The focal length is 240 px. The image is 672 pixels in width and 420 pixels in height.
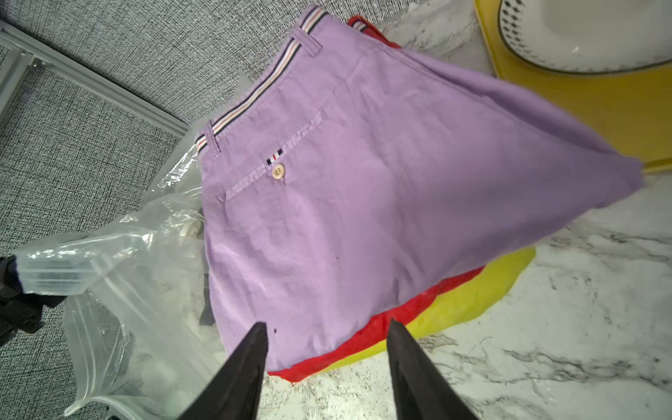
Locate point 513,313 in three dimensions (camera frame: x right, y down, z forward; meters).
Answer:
(0.187, 0.102, 0.235)

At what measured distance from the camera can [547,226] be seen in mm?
120

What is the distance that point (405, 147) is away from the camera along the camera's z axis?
171 mm

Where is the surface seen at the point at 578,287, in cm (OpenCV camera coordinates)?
(23.1, 7.2, 21.6)

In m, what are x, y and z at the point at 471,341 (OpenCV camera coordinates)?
(0.151, 0.134, 0.246)

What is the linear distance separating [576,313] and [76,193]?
1.026m

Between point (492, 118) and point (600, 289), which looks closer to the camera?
point (492, 118)

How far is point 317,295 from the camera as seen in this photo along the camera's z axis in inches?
6.83

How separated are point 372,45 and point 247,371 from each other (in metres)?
0.233

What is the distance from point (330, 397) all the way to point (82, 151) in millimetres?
873

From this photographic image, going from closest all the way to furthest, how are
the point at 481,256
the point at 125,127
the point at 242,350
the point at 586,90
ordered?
1. the point at 242,350
2. the point at 481,256
3. the point at 586,90
4. the point at 125,127

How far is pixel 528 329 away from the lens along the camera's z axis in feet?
0.742

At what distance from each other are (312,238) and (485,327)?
20.7 cm

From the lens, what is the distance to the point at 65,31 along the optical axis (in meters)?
0.565

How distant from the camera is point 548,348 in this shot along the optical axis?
216mm

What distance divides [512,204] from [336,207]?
11.2 cm

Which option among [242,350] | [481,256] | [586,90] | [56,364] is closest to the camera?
[242,350]

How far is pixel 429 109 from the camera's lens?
168 mm

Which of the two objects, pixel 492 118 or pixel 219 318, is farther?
pixel 219 318

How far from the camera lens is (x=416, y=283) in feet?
0.459

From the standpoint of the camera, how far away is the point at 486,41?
12.79 inches

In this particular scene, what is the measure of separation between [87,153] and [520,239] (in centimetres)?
97.7

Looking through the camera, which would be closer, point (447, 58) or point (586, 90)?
point (586, 90)
